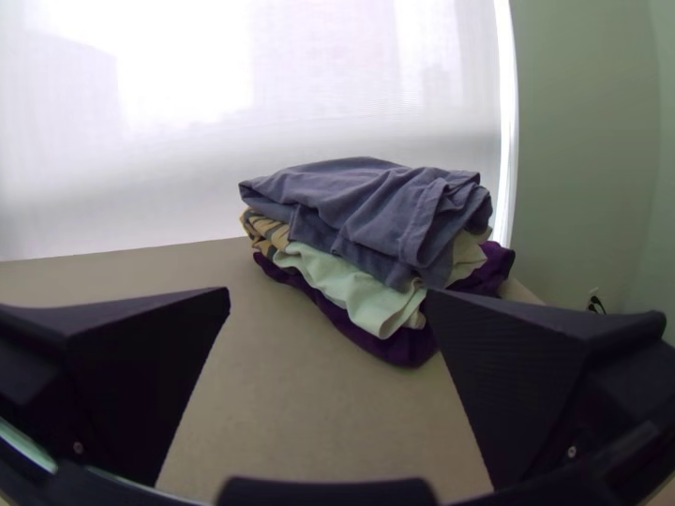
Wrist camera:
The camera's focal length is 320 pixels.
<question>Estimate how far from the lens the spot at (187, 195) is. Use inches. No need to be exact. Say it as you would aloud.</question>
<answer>twenty-three inches</answer>
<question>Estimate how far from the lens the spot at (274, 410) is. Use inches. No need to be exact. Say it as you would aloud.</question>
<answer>nine inches</answer>
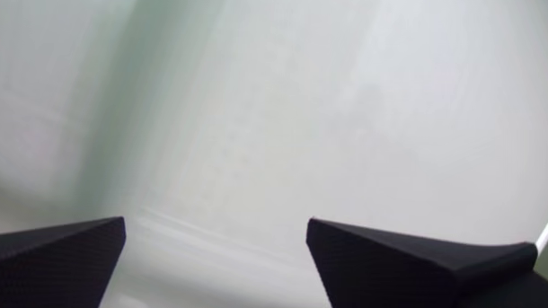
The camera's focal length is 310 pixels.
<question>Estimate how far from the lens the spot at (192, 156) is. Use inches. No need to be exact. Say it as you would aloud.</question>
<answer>nineteen inches</answer>
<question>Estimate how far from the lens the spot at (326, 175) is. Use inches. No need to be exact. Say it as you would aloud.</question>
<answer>twenty-one inches</answer>
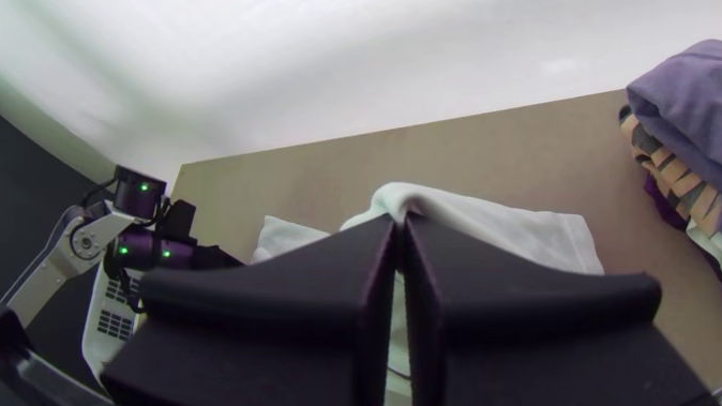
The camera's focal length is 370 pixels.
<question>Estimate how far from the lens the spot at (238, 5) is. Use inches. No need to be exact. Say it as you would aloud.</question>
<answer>sixteen inches</answer>
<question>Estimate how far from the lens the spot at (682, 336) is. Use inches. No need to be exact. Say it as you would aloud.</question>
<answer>nine inches</answer>
